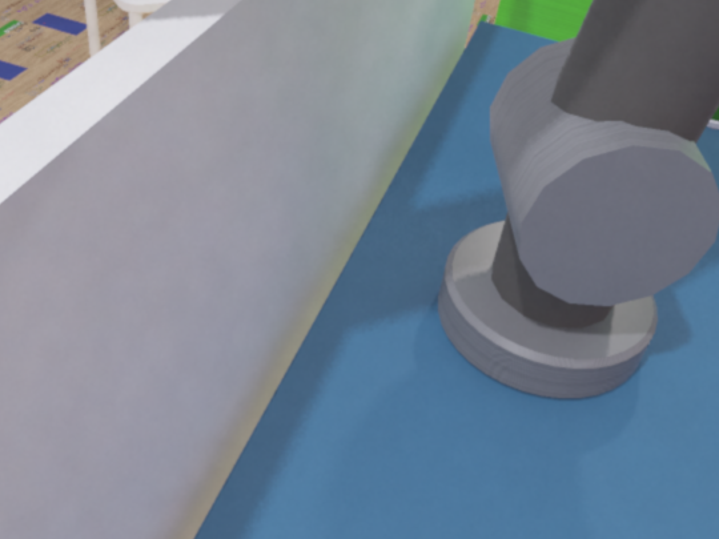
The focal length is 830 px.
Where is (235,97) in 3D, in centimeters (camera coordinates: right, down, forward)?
(-4.8, -6.6, 32.5)

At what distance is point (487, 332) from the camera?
0.492 metres

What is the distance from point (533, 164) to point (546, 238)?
40 millimetres

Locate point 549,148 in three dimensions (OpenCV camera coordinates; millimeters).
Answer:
(98, -63, 422)

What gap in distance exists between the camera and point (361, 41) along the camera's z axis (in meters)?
0.486

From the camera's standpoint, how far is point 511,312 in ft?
1.656

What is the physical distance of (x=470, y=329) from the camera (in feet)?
1.640

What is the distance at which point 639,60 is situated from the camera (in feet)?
1.280

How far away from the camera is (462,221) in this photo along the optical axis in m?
0.628

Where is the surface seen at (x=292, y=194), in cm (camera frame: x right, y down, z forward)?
(-3.5, -3.9, 44.1)

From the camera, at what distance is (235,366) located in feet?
1.419

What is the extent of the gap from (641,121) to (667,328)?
0.685 feet

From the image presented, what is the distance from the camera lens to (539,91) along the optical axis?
459 mm

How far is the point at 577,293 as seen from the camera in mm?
456
